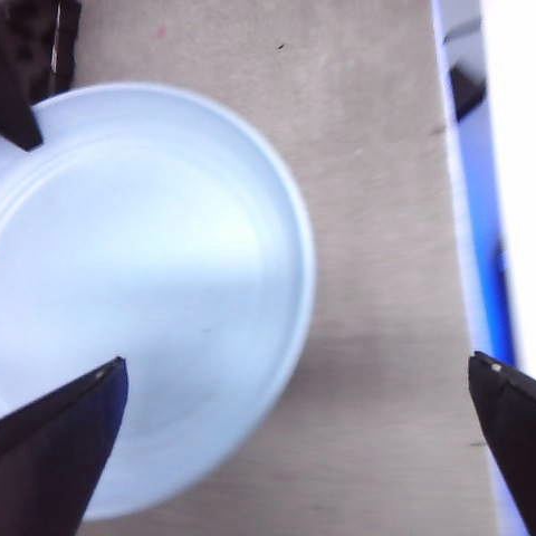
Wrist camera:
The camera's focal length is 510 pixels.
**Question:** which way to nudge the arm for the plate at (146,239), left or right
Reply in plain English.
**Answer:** The lateral correction needed for the plate at (146,239) is to the left.

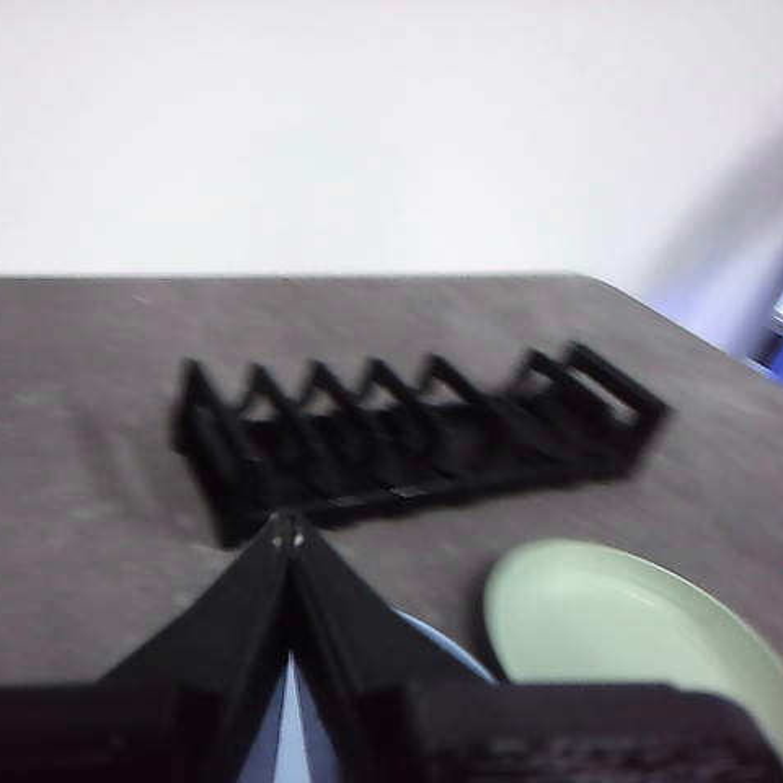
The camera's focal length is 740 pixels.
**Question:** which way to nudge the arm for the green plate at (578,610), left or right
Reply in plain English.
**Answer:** The lateral correction needed for the green plate at (578,610) is to the right.

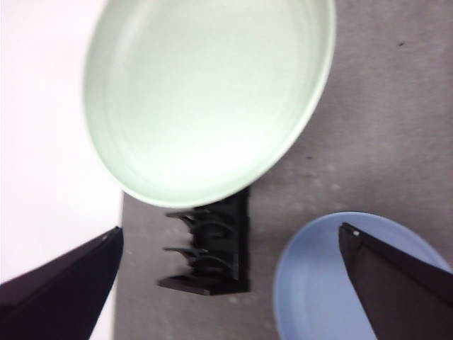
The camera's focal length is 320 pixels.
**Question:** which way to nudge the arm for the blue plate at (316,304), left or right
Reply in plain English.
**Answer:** The lateral correction needed for the blue plate at (316,304) is to the right.

